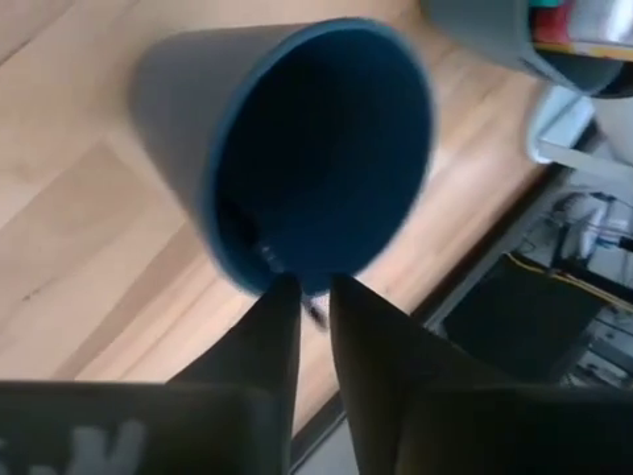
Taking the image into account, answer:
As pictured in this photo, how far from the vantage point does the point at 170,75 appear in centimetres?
13.9

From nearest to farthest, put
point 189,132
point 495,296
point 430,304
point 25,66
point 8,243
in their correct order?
1. point 189,132
2. point 25,66
3. point 8,243
4. point 430,304
5. point 495,296

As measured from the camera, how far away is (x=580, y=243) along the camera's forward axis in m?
2.734

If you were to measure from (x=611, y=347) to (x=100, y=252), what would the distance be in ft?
9.476

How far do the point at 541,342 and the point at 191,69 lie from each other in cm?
238.3

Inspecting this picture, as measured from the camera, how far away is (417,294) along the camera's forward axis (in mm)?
447

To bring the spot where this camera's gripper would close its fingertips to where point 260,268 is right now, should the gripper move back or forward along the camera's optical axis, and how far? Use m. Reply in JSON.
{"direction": "forward", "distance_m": 0.022}

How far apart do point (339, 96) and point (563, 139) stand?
15.16 inches

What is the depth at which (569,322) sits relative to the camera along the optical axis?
2175mm

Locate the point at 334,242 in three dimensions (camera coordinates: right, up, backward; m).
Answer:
(0.006, -0.002, -0.157)

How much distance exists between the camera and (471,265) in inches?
18.64

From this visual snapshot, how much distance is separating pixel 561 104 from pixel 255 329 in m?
0.446

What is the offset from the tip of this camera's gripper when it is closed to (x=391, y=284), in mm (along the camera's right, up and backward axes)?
(68, -24, -298)

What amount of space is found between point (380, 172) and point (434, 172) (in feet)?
0.746

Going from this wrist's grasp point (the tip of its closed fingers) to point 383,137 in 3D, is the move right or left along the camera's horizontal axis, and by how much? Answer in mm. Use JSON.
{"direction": "right", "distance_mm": 22}

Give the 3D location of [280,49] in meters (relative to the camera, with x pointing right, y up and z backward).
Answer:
(-0.008, 0.041, -0.092)

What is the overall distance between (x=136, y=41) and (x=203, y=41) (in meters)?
0.065

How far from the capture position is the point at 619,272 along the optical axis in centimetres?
342.3

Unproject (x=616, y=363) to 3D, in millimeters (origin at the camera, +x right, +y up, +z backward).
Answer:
(1586, -669, -2392)

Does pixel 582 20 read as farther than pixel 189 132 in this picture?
Yes

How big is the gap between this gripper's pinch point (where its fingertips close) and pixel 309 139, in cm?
8.7

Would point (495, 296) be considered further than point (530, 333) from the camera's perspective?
Yes

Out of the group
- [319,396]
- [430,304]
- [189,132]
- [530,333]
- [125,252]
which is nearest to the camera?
[189,132]

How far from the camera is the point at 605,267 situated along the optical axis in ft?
10.590

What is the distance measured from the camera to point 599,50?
0.263 m

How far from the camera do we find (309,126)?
0.564 ft

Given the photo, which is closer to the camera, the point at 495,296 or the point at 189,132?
the point at 189,132
